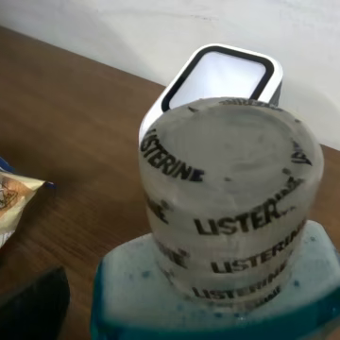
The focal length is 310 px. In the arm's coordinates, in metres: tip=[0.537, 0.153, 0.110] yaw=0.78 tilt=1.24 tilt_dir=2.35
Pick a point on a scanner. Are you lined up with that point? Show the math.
Scanner: pixel (221, 79)
Going straight down, the gripper lands at: (215, 281)
Gap right in the picture ≈ 0.002 m
Gap up in the picture ≈ 0.200 m
Picture right, in the arm's axes = (cos(yaw), sin(yaw)) = (cos(0.78), sin(0.78)) = (0.711, 0.703)
Picture up, in the arm's axes = (-sin(yaw), cos(yaw)) = (-0.703, 0.711)
Move = gap right × picture right + gap up × picture up = 0.002 × (0.711, 0.703) + 0.200 × (-0.703, 0.711) = (-0.139, 0.144) m
New position = tip + move = (0.537, 0.153) + (-0.139, 0.144) = (0.398, 0.297) m
Length of the move = √((-0.139)² + 0.144²) = 0.200 m
Lined up (within 0.02 m)? 0.200 ≥ 0.02, so no
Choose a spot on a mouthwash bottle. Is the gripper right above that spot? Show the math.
Mouthwash bottle: pixel (229, 190)
Going straight down, the gripper lands at: (215, 281)
Gap right in the picture ≈ 0.001 m
Gap up in the picture ≈ -0.013 m, after correcting for the viewing angle (in raw pixels, the point is above the landing spot)
Picture right, in the arm's axes = (cos(yaw), sin(yaw)) = (cos(0.78), sin(0.78)) = (0.711, 0.703)
Picture up, in the arm's axes = (-sin(yaw), cos(yaw)) = (-0.703, 0.711)
Move = gap right × picture right + gap up × picture up = 0.001 × (0.711, 0.703) + (-0.013) × (-0.703, 0.711) = (0.010, -0.009) m
New position = tip + move = (0.537, 0.153) + (0.010, -0.009) = (0.547, 0.144) m
Length of the move = √(0.010² + (-0.009)²) = 0.013 m
Lined up (within 0.02 m)? 0.013 < 0.02, so yes
